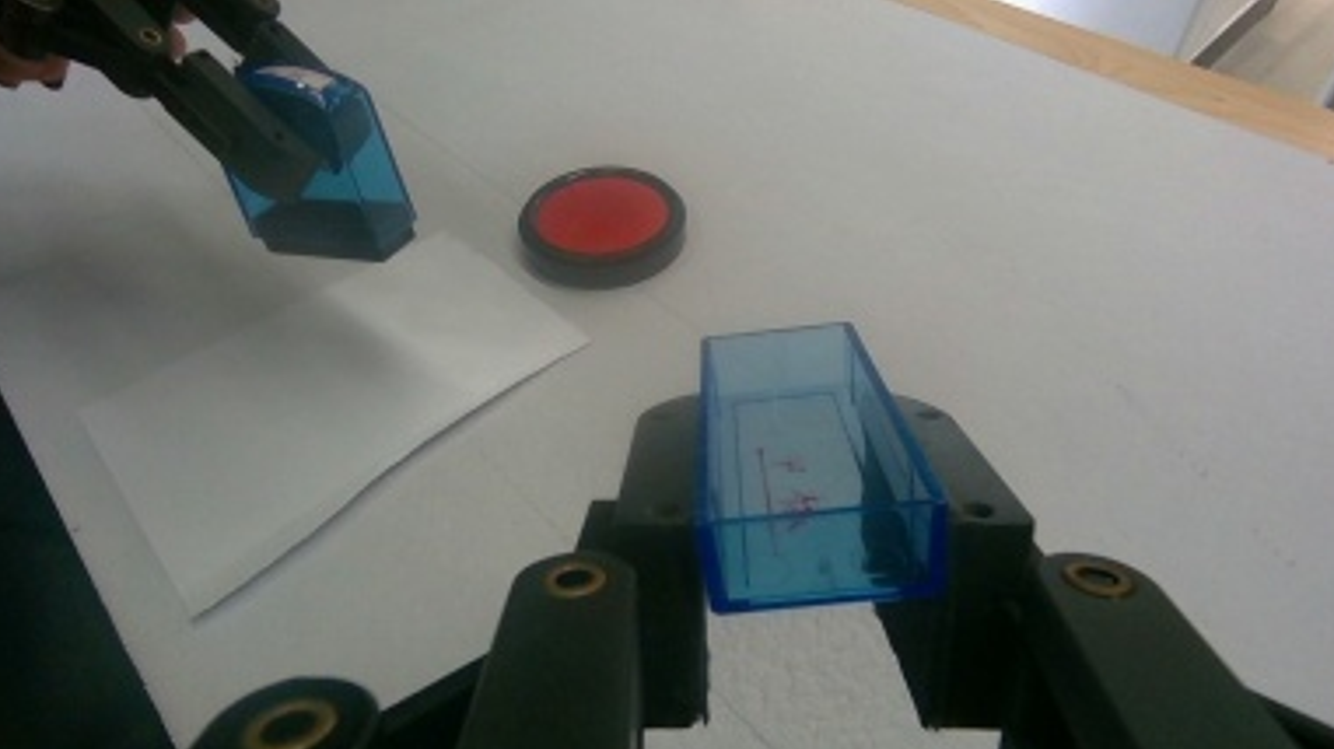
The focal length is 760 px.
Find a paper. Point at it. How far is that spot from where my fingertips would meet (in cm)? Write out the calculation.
Where the fingertips would meet: pixel (780, 459), depth ≈ 11.2 cm
Paper: pixel (243, 439), depth ≈ 25.5 cm
Forward = object depth - fingertip depth = 25.5 - 11.2 = 14.3 cm
Right of the fingertips ≈ -16.9 cm
Down from the fingertips ≈ 0.2 cm
Distance = √(forward² + right² + down²) = √(14.3² + (-16.9)² + 0.2²) = 22.1 cm
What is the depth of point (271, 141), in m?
0.209
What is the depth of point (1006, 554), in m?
0.074
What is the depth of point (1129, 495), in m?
0.238
